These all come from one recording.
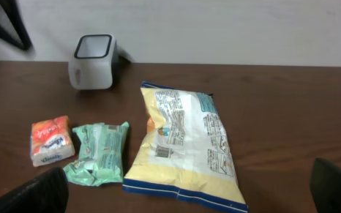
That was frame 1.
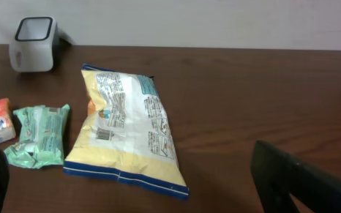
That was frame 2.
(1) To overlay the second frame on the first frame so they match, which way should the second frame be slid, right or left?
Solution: right
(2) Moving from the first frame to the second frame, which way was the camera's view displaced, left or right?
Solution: right
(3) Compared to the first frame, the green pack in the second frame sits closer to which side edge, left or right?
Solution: left
